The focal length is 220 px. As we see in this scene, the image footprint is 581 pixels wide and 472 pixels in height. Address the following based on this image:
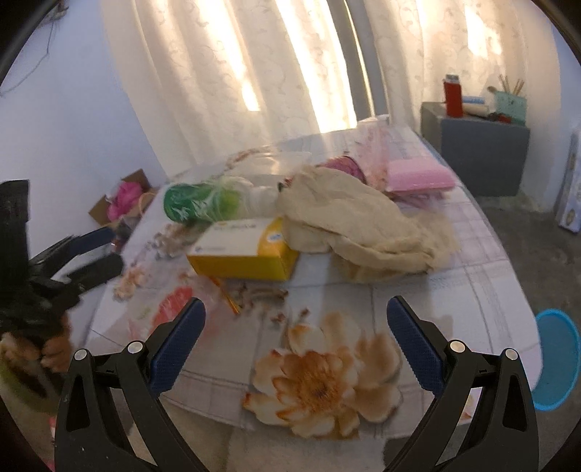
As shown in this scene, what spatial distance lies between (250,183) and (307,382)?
0.233m

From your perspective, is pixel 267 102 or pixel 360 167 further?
pixel 267 102

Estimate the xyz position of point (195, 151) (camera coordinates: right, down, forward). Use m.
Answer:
(-0.617, -0.544, 1.211)

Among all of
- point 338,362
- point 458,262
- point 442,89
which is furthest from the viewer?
point 442,89

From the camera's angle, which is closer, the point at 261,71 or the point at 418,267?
the point at 418,267

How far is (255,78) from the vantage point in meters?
0.863

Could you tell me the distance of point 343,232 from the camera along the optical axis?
0.178 m

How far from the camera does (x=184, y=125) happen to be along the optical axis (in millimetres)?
1085

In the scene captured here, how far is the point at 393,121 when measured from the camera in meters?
0.865

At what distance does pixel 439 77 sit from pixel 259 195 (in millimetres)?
1170

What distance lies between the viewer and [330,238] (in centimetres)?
18.8

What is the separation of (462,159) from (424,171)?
2.721 ft

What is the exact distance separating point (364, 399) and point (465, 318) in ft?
0.340

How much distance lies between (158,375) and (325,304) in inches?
5.95

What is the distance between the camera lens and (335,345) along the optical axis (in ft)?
0.513

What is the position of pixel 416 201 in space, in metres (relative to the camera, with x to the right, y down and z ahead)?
(0.154, -0.048, 0.248)

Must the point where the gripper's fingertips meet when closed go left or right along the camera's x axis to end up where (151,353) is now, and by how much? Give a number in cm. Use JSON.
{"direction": "left", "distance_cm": 5.2}

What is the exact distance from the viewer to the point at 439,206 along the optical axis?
0.758ft

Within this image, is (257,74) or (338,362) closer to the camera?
(338,362)

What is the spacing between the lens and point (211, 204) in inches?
10.80

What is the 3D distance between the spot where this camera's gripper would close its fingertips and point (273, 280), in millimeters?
96

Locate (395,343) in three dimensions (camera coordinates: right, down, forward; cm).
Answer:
(7.6, 7.8, 14.2)

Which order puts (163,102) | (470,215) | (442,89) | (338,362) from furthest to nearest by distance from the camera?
(163,102) → (442,89) → (470,215) → (338,362)

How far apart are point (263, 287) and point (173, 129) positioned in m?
1.292

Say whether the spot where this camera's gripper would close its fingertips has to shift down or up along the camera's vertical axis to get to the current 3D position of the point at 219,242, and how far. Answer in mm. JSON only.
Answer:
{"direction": "up", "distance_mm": 33}

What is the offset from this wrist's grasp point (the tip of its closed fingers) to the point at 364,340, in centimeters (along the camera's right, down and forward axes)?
(5.2, 4.1, 2.3)

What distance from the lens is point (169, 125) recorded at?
1022 mm
